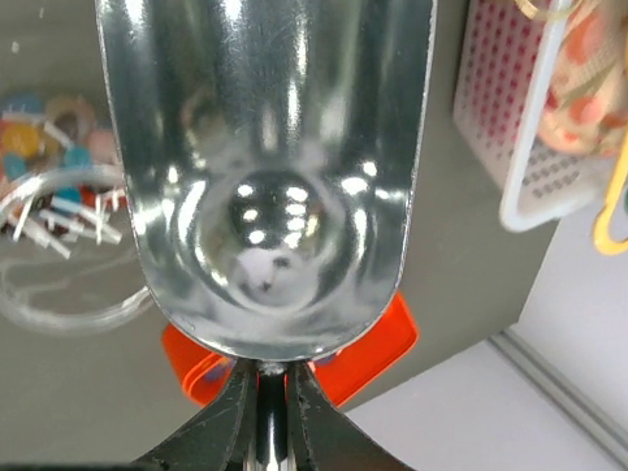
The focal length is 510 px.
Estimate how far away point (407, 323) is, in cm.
49.4
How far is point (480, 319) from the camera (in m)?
0.69
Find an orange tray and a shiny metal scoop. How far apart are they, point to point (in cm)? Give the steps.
Orange tray: pixel (362, 361), depth ≈ 52.9 cm
Shiny metal scoop: pixel (267, 100), depth ≈ 9.9 cm
Offset across the image ≈ 13.0 cm
Depth offset = 52.9 − 9.9 = 43.0 cm
Total distance = √(offset across the image² + depth offset²) = √(13.0² + 43.0²) = 44.9 cm
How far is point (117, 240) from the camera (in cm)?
33.5
